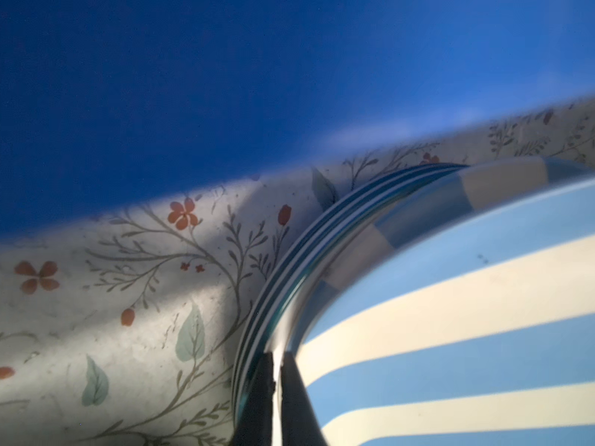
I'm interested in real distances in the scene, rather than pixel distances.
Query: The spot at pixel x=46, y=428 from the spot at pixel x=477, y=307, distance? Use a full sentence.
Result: A straight line from the spot at pixel x=46, y=428 to the spot at pixel x=477, y=307 would be 19 centimeters long.
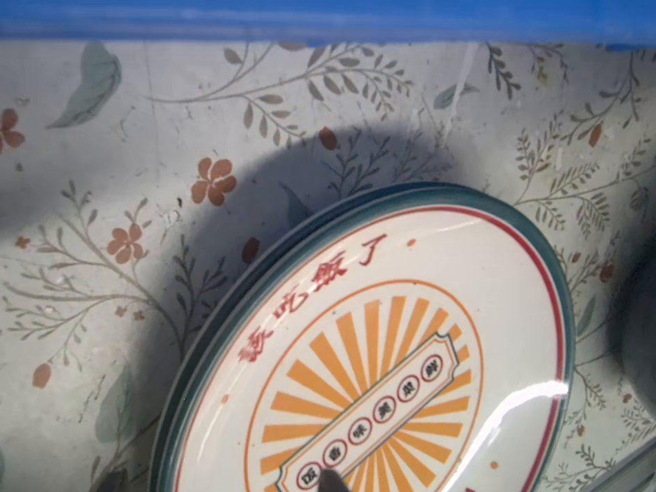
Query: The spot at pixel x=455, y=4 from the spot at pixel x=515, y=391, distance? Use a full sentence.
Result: A straight line from the spot at pixel x=455, y=4 to the spot at pixel x=515, y=391 would be 22 centimeters long.
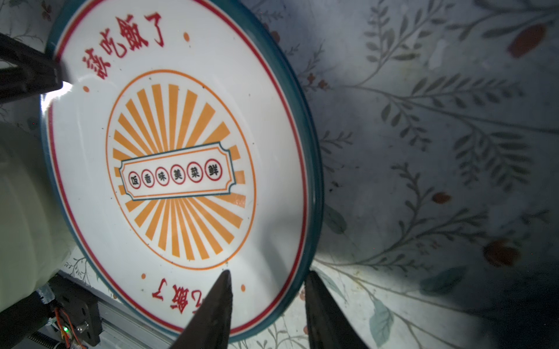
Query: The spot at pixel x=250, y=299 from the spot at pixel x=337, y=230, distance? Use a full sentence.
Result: A straight line from the spot at pixel x=250, y=299 to the spot at pixel x=337, y=230 would be 6 centimeters long.
